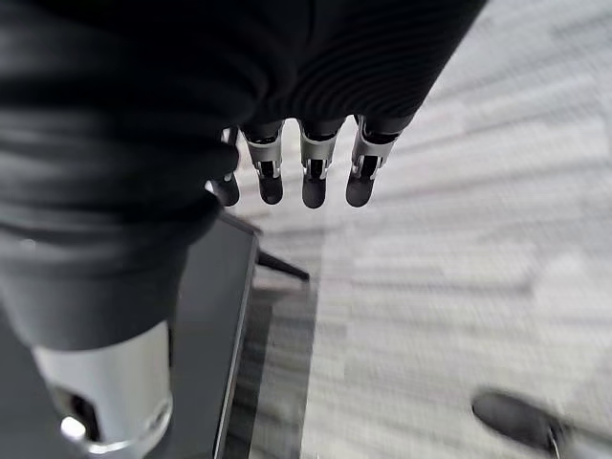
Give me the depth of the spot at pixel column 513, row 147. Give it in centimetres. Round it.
I'd say 60 centimetres.
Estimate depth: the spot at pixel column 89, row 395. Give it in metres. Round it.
Depth: 0.06 metres.
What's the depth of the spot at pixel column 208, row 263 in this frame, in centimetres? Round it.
It's 50 centimetres away.
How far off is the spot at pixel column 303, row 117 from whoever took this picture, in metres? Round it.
The depth is 0.09 metres.
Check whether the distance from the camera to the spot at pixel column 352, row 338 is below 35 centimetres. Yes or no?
No.
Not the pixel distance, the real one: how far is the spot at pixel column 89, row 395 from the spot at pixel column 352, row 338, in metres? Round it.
Around 0.67 metres, point to point.
